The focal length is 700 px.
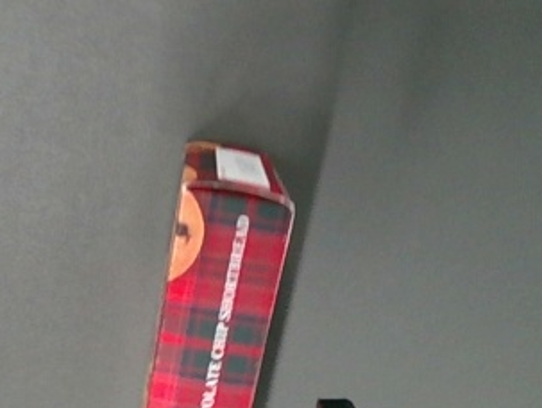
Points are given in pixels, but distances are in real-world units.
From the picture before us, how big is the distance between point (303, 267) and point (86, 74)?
0.14 metres

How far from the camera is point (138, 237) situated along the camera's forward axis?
0.33 metres

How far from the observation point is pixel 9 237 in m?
0.32

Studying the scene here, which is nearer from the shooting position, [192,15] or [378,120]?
[192,15]

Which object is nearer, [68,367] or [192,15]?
[192,15]

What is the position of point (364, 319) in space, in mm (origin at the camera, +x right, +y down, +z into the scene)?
(44, 57, 356)

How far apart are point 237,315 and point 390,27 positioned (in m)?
0.15

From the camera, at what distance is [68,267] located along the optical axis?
32.9cm

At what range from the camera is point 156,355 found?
0.839ft

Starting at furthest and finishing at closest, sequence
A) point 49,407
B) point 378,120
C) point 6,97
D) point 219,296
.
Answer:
1. point 49,407
2. point 378,120
3. point 6,97
4. point 219,296

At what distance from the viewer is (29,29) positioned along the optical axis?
11.60 inches

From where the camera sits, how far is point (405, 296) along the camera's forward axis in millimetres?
355

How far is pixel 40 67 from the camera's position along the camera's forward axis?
0.984 feet

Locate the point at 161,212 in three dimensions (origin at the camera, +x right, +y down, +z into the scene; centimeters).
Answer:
(-5.2, 0.4, 32.7)

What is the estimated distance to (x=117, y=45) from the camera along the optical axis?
30.2cm

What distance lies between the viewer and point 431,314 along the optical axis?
1.180 ft

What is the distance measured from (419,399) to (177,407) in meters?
0.16

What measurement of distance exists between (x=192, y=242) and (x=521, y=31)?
0.18m

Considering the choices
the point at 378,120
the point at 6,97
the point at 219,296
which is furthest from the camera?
the point at 378,120

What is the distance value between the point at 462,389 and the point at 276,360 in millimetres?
96

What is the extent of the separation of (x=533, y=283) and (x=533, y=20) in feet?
0.41

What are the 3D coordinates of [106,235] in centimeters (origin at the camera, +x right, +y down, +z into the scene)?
(-7.9, 1.5, 32.7)

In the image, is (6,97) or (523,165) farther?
(523,165)
